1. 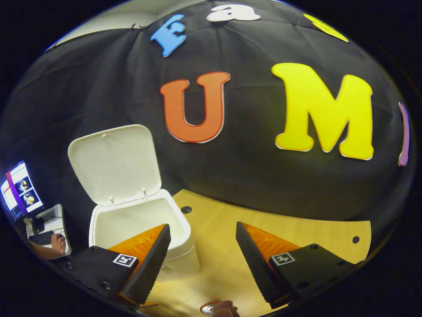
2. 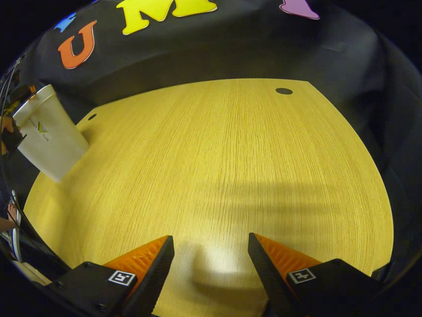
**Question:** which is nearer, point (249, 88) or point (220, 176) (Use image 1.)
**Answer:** I'd say point (249, 88).

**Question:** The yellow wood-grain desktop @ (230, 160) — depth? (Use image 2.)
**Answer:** Its depth is about 270 mm.

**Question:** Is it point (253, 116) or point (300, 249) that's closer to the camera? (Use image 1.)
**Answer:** Point (300, 249), it seems.

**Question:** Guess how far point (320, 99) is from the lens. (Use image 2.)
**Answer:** The depth is 375 mm.

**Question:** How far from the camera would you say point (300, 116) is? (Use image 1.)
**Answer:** Depth: 330 mm.

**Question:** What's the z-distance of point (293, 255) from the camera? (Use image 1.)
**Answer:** Approximately 61 mm.

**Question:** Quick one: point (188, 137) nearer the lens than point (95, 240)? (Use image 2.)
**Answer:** no

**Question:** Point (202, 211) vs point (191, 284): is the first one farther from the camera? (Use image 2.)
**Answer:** yes

